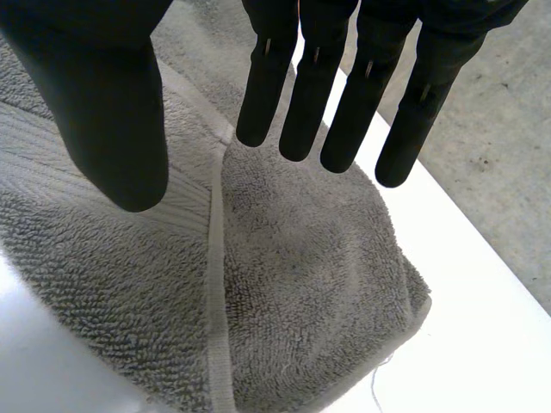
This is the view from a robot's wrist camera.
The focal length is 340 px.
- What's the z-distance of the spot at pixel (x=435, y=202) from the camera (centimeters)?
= 52.2
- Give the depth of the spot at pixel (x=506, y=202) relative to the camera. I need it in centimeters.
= 53.4
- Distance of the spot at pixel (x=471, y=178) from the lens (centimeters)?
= 56.1
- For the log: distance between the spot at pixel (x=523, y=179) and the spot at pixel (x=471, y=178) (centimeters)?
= 7.0
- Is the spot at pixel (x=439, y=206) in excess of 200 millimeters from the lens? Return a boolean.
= True
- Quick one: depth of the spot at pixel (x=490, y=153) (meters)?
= 0.537
